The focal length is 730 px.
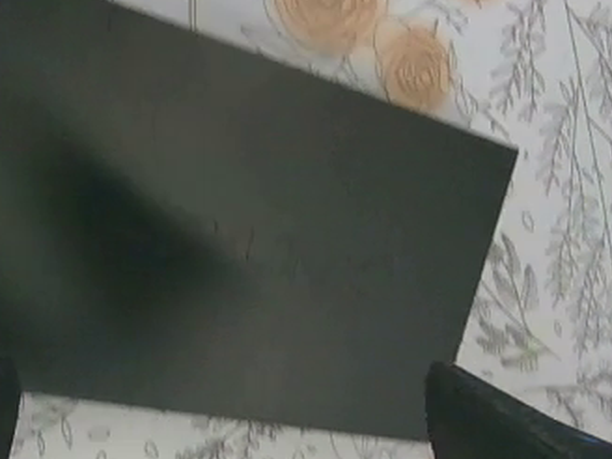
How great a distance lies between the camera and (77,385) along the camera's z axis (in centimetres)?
18.1

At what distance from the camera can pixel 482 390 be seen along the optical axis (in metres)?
0.127

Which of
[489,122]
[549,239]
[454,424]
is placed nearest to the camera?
[454,424]

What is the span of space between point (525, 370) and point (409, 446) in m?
0.057

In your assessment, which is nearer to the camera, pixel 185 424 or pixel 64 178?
pixel 64 178

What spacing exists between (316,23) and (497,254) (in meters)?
0.107

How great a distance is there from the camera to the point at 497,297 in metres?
0.277

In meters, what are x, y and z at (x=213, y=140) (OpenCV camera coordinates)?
(-0.024, -0.023, 0.189)

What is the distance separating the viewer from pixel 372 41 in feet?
0.780

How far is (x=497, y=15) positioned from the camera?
0.851 feet

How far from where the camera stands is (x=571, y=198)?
287mm

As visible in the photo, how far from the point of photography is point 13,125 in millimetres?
165

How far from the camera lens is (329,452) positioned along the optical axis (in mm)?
251

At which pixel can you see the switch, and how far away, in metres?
(204,249), 0.192 metres

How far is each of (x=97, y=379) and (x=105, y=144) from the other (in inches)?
2.37

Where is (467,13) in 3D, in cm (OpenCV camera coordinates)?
(5.2, -7.0, 25.3)

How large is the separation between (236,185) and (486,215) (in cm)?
8.5

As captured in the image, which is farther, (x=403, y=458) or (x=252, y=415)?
(x=403, y=458)
